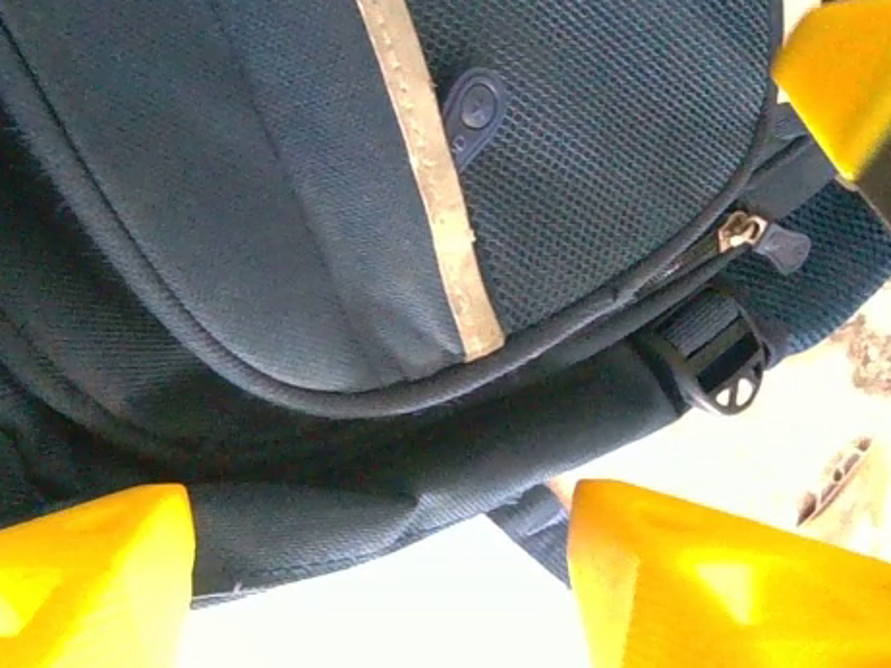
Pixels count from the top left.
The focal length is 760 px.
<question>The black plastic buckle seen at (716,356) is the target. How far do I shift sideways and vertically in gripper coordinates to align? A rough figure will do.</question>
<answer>The in-plane displacement from the gripper axis to the black plastic buckle seen at (716,356) amounts to 10 centimeters right and 5 centimeters down.</answer>
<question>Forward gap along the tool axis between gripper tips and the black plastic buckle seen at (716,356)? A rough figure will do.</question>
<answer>I'd say 11 centimeters.</answer>
